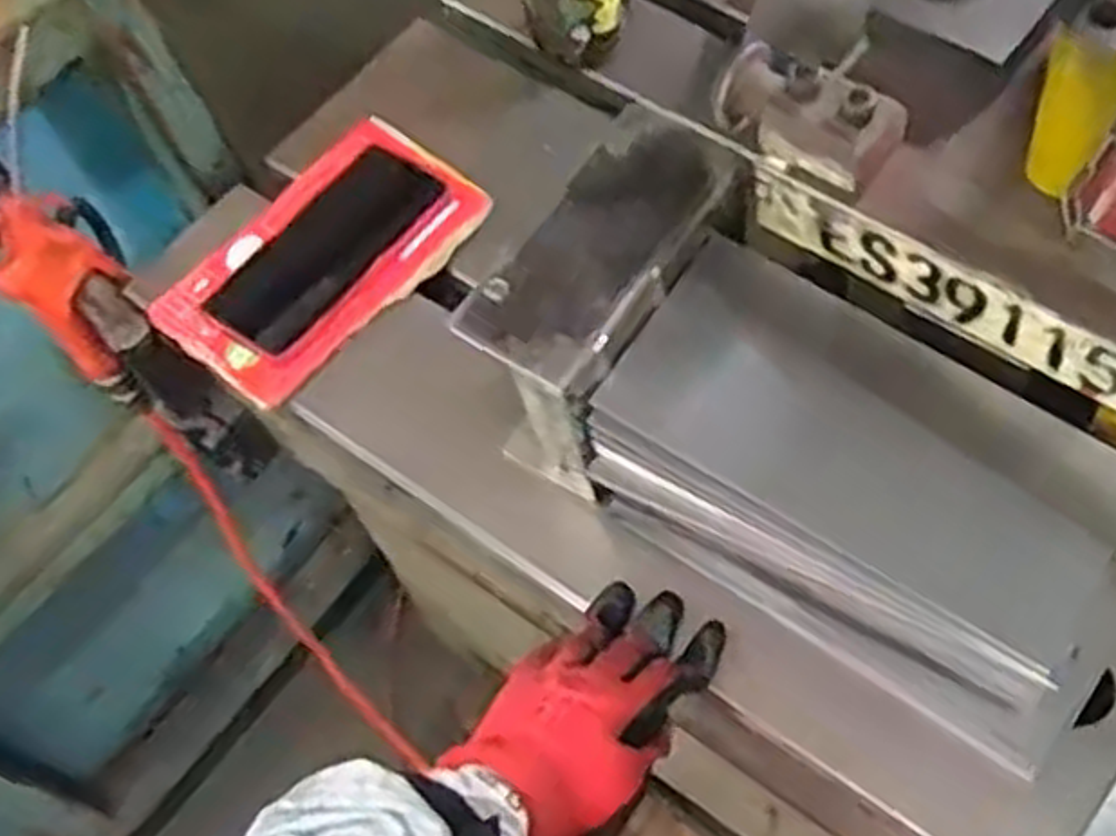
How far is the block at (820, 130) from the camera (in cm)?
59.0
